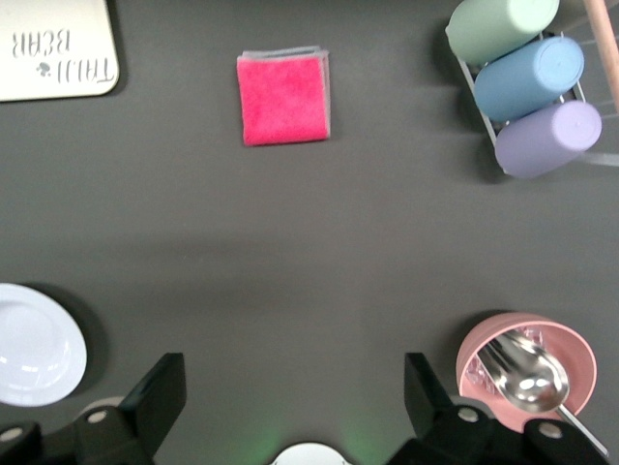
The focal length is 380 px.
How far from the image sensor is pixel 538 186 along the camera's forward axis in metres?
0.55

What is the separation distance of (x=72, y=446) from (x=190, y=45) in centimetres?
52.6

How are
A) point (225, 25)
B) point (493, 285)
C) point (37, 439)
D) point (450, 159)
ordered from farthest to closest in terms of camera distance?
point (493, 285), point (450, 159), point (225, 25), point (37, 439)

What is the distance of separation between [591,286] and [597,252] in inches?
2.24

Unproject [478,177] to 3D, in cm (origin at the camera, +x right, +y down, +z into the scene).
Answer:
(24.5, -8.3, 55.1)

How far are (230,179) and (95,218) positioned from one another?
22.3 centimetres

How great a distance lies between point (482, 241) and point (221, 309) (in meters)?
0.43

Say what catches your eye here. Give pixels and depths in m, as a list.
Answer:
- plate (33, 344): 0.627 m

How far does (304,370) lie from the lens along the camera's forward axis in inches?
25.30

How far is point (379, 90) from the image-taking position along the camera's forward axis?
52.0 cm

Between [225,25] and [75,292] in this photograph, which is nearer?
[225,25]

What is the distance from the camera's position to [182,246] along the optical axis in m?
0.59

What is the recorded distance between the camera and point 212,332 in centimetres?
62.6

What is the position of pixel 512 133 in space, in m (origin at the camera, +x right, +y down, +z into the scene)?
(0.244, -0.123, 0.454)

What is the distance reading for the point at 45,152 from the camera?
1.804ft

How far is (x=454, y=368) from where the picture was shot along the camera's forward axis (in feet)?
2.09

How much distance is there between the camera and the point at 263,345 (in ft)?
2.07

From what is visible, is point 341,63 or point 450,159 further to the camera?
point 450,159
